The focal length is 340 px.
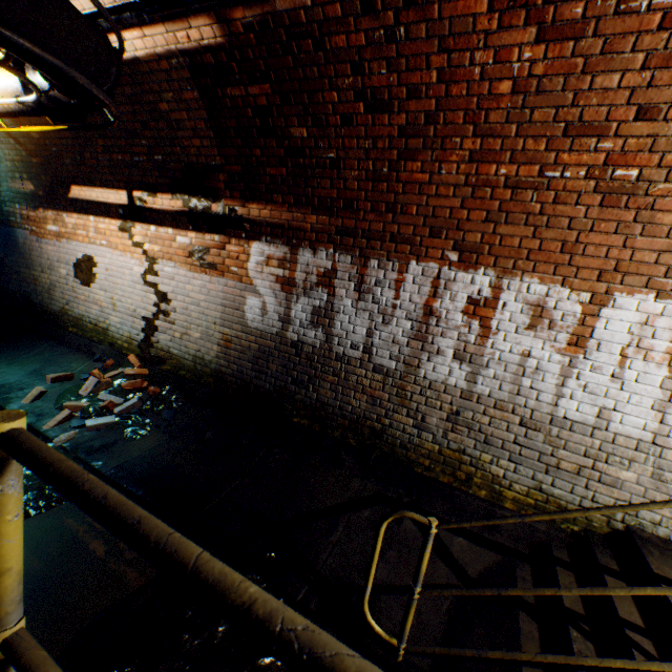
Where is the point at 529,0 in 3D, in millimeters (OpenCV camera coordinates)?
(1181, -2046, 2049)

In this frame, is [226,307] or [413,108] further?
[226,307]

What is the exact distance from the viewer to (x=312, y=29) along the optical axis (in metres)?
2.65

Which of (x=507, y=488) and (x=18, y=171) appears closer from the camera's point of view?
(x=507, y=488)

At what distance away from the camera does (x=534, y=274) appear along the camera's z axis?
115 inches

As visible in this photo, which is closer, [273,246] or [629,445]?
[629,445]

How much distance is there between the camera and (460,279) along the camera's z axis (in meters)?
3.20

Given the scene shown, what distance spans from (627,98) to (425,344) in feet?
7.49

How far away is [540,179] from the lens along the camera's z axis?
105 inches

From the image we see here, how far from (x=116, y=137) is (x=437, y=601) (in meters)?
6.45

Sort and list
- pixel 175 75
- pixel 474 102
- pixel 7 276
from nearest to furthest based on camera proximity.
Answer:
pixel 474 102, pixel 175 75, pixel 7 276

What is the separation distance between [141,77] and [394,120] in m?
2.95

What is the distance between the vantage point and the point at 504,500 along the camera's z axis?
3268mm

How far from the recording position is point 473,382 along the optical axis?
10.8 ft

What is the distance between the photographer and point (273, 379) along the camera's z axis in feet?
14.2

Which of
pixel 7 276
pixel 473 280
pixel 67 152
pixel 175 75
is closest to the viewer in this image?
pixel 473 280

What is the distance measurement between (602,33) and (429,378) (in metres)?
2.76

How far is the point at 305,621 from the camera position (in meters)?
0.41

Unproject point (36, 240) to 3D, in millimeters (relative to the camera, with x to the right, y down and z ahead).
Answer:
(-5754, -1824, 6449)

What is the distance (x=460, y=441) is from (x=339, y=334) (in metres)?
1.69

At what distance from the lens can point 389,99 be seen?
2.81 m

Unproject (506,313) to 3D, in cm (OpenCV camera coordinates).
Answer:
(156, -21, 307)

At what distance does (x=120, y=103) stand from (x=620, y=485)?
6.67 meters
